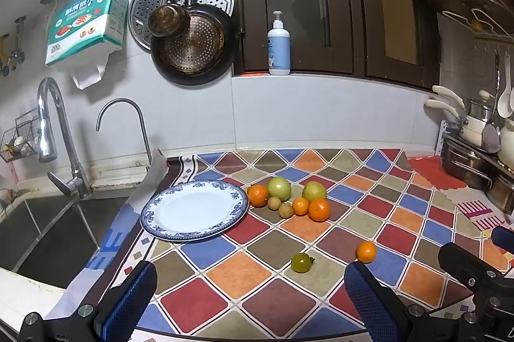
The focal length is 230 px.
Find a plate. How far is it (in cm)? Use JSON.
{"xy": [194, 211], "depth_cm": 45.0}
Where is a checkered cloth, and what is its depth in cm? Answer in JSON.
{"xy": [275, 242], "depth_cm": 36.4}
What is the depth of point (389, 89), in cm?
54.1
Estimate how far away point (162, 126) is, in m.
0.602
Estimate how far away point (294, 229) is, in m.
0.391
